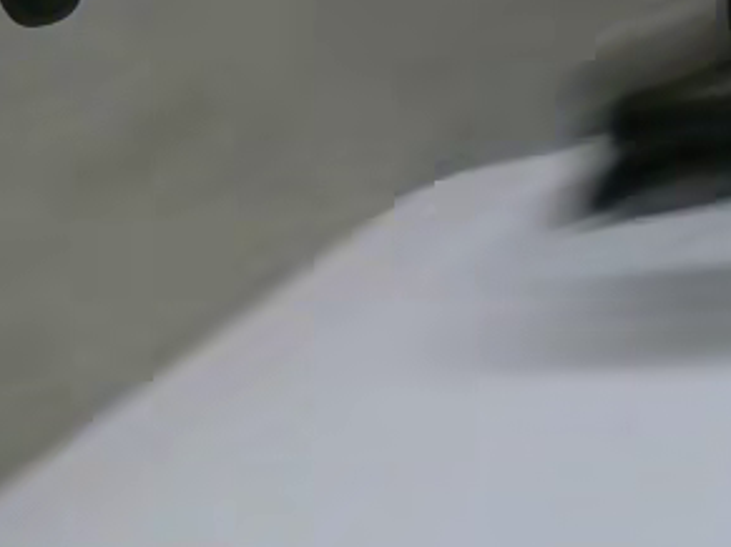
In camera coordinates, the spot at (104, 472) has a depth of 59.3 centimetres.
Along the optical axis, the spot at (493, 257) is offset behind the spot at (591, 282) by 11.5 centimetres.
The spot at (702, 442) lies at a distance from the spot at (81, 462) of about 41.3 centimetres.
Between the spot at (81, 462) and the spot at (488, 209), the one lying at greater depth is the spot at (488, 209).
From the spot at (591, 282) to the spot at (104, 472) it is 30.9 centimetres.
The z-distance from the camera to the spot at (702, 442) is 35.9 centimetres.
